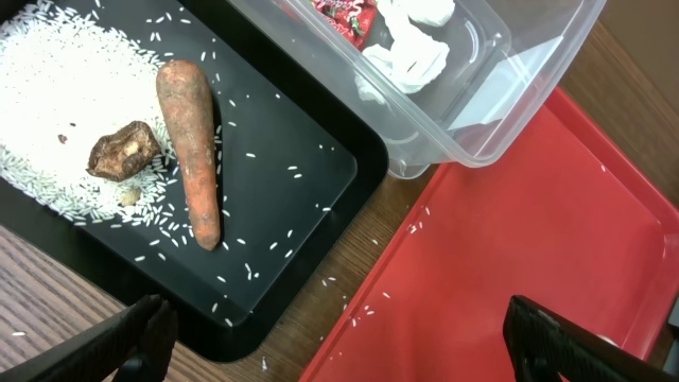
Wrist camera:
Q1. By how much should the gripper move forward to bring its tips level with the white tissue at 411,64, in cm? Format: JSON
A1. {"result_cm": 22.4}

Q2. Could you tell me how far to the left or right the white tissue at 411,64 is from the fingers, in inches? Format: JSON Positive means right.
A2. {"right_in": 2.3}

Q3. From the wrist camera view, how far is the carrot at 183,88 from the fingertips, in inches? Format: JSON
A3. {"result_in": 7.4}

